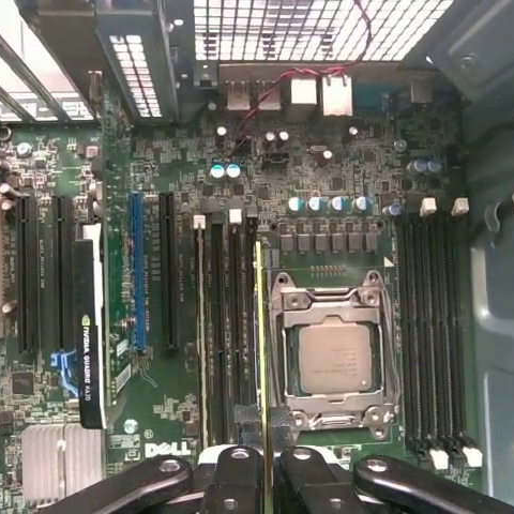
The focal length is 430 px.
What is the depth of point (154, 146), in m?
0.256
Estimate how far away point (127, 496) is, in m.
0.093
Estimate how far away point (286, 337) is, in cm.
25.3
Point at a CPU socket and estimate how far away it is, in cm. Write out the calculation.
Pixel: (336, 374)
Opposite edges: (332, 288), (335, 428)
Size in the image = √((335 − 332)² + (428 − 288)²) = 140 px
Real size ≈ 8.3 cm
Distance = focal length × real size ÷ size in the image = 430 × 8.3 ÷ 140 = 25.5 cm
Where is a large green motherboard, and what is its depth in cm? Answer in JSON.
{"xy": [179, 348], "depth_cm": 25.1}
